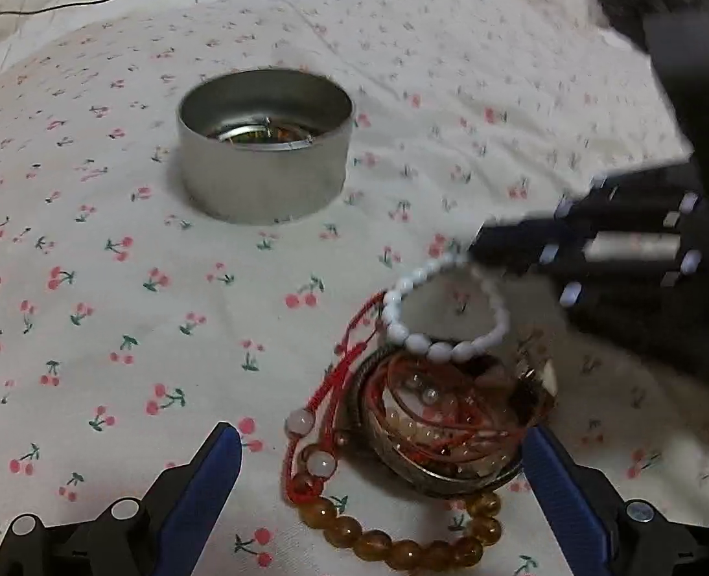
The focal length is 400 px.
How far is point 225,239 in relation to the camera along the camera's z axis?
191 mm

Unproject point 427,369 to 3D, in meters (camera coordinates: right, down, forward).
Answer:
(0.031, 0.035, 0.166)

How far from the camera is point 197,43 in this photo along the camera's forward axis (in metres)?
0.32

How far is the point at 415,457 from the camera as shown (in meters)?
0.14

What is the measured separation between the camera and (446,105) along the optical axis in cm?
28.0

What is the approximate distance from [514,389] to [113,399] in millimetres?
172

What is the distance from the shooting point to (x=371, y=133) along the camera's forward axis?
0.26 metres

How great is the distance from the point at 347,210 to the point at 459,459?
0.14 m

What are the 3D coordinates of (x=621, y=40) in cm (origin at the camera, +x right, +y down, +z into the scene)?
(53.0, -52.9, 56.7)

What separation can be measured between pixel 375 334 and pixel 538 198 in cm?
14.7

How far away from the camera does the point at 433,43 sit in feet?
1.16

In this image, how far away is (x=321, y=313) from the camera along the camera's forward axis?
17.5 centimetres

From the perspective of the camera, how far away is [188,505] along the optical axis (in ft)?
0.24

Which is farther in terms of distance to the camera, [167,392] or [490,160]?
[490,160]

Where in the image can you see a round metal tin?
(266, 145)

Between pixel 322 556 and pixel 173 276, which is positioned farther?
pixel 173 276

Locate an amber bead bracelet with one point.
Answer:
[400, 548]

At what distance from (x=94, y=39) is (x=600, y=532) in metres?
0.55

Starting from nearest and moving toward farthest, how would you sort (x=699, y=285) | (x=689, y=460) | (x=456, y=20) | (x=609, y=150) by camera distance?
(x=699, y=285) < (x=689, y=460) < (x=609, y=150) < (x=456, y=20)
